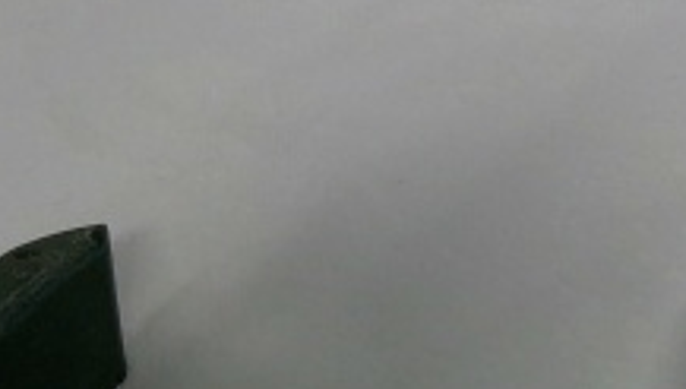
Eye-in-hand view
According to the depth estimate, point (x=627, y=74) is 119 millimetres from the camera.
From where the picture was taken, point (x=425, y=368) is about 98 millimetres away.
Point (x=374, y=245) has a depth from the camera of 108 millimetres.
